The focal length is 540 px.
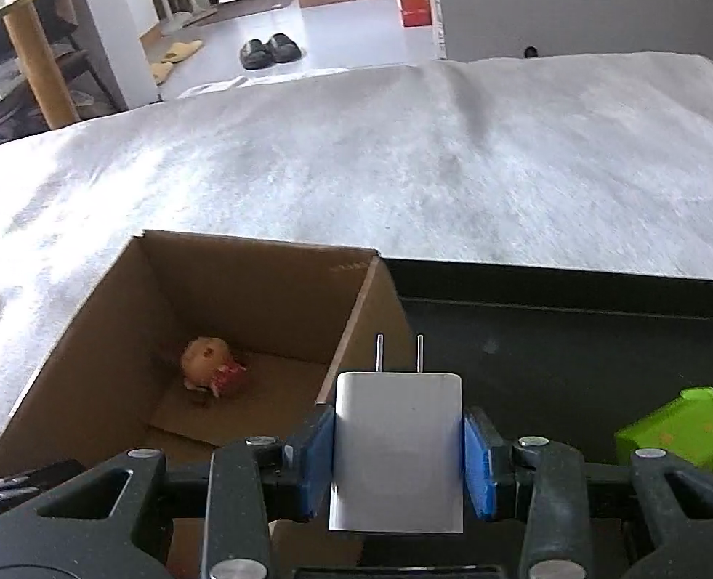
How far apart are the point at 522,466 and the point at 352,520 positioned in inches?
1.68

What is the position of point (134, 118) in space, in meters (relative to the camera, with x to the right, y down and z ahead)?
(-0.323, -0.244, 0.710)

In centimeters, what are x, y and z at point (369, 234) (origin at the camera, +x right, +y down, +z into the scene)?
(1.0, -4.2, 41.4)

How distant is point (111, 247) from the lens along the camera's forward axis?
48.2 cm

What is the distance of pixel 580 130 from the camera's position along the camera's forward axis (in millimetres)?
462

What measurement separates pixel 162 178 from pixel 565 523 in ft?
1.89

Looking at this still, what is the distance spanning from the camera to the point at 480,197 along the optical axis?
0.42 m

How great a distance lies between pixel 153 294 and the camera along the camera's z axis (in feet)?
0.99

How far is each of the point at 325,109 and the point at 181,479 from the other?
557 mm

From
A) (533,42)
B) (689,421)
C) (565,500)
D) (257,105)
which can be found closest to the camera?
(565,500)

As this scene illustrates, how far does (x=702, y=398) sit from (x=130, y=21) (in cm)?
204.7

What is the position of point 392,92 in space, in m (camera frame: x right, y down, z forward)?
(0.039, -0.223, 0.586)

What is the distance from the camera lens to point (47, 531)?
60mm

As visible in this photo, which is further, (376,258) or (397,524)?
(376,258)

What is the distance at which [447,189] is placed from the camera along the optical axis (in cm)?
44.0

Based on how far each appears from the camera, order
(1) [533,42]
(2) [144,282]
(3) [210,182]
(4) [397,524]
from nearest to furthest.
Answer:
(4) [397,524], (2) [144,282], (3) [210,182], (1) [533,42]

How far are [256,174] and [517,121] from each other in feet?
0.86

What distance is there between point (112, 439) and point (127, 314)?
0.232 feet

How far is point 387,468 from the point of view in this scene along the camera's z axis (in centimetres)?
11.7

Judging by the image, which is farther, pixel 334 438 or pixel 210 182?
pixel 210 182

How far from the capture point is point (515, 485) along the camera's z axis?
88 mm

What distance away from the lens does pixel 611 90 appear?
0.50 m

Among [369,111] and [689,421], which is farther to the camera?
[369,111]
